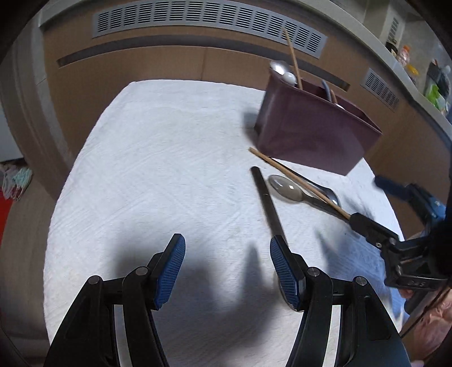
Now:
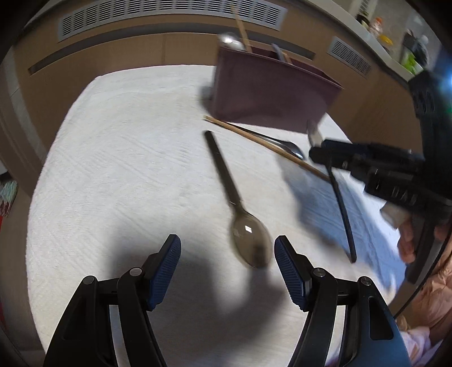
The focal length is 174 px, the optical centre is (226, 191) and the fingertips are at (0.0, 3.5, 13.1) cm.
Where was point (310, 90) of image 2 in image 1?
[351, 133]
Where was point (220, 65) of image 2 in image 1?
[273, 97]
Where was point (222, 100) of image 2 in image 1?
[270, 135]
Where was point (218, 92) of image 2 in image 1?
[267, 125]
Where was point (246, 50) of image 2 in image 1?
[298, 85]
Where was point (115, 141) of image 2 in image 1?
[155, 164]
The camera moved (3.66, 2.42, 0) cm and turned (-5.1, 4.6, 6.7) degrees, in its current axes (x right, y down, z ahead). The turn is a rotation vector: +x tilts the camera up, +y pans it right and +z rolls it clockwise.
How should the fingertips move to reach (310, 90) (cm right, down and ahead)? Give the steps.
Same point in image 1: (351, 133)
Lens distortion: too large to triangulate
Depth by eye ≈ 19.1 cm
Right of the camera ≈ 11.6 cm
Down from the camera ≈ -14.0 cm
From the fingertips = (right, down, depth) - fingertips = (11.6, -14.0, 19.1) - (0.0, 3.5, 13.1) = (11.6, -17.5, 6.0) cm
Between the fingers? no
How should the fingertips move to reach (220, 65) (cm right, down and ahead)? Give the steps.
Same point in image 1: (273, 97)
Lens distortion: too large to triangulate
Depth by eye ≈ 16.8 cm
Right of the camera ≈ -0.7 cm
Down from the camera ≈ -14.9 cm
From the fingertips = (right, down, depth) - fingertips = (-0.7, -14.9, 16.8) - (0.0, 3.5, 13.1) = (-0.7, -18.4, 3.7) cm
Between the fingers? no
